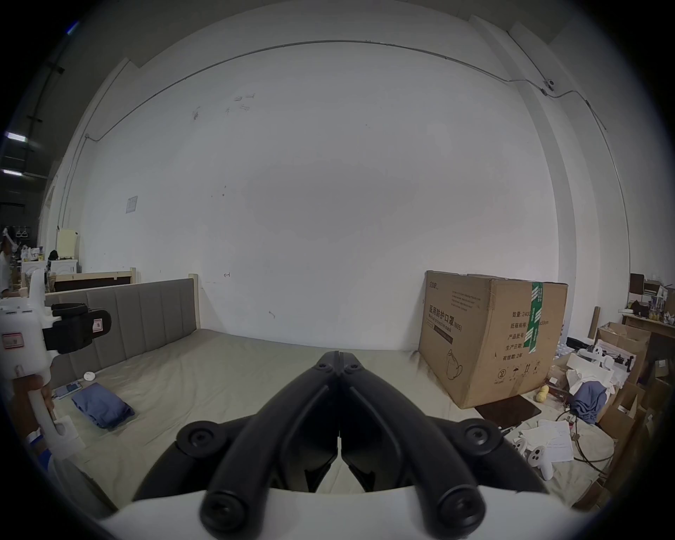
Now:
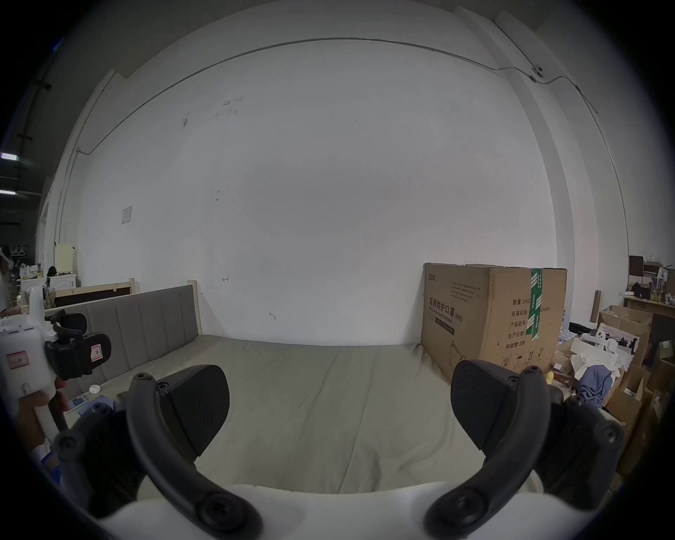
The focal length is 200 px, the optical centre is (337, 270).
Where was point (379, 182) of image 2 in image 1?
[386, 188]
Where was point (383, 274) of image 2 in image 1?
[384, 279]
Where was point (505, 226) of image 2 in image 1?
[508, 238]
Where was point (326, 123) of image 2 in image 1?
[336, 126]
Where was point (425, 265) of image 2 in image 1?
[427, 272]
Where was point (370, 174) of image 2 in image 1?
[377, 179]
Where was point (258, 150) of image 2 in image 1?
[267, 148]
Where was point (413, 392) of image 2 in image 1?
[408, 398]
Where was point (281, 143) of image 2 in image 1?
[290, 142]
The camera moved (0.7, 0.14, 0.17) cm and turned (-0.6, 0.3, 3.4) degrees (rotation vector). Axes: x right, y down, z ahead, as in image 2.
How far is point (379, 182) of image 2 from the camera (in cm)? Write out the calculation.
In image 1: (386, 188)
Lens distortion: small
With the camera's turn undone = (386, 188) rotated by (0.6, -0.3, -3.4) degrees = (380, 183)
Parallax in x = 380 - 379 = 1 px, too small to triangulate
Estimated depth: about 111.1 cm
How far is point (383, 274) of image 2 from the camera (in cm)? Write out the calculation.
In image 1: (384, 279)
Lens distortion: small
With the camera's turn undone = (384, 279) rotated by (0.6, -0.3, -3.4) degrees = (383, 274)
Parallax in x = 383 - 383 = 0 px, too small to triangulate
Estimated depth: about 113.9 cm
